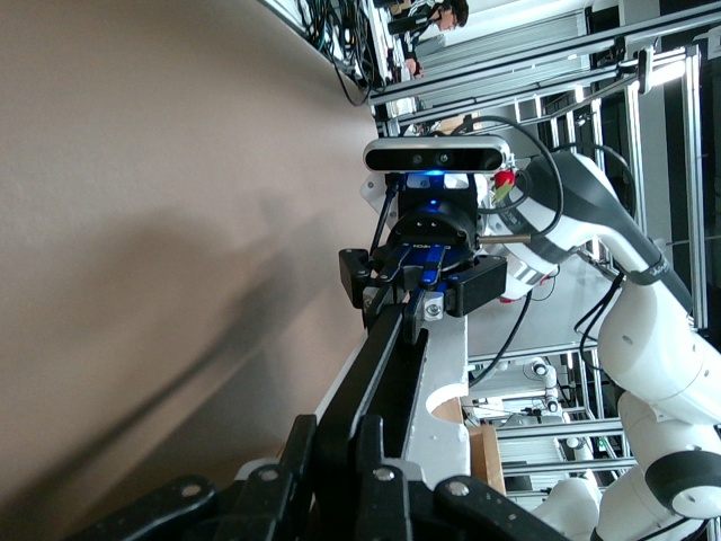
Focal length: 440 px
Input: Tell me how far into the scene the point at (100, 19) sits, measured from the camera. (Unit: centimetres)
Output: ~29.0 centimeters
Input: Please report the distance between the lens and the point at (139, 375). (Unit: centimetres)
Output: ~27.5 centimeters
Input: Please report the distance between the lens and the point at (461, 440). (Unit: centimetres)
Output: ~19.2 centimeters
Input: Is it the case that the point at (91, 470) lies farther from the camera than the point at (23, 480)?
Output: Yes
